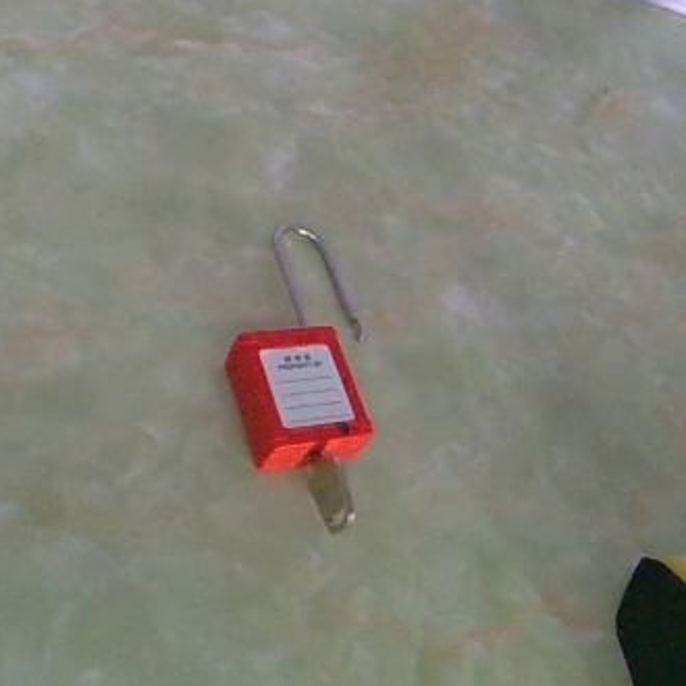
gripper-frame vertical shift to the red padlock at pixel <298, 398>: down 9.4 cm
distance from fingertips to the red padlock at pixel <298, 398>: 18.4 cm
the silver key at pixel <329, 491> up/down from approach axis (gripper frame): down 12.0 cm
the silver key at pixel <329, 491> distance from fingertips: 18.6 cm
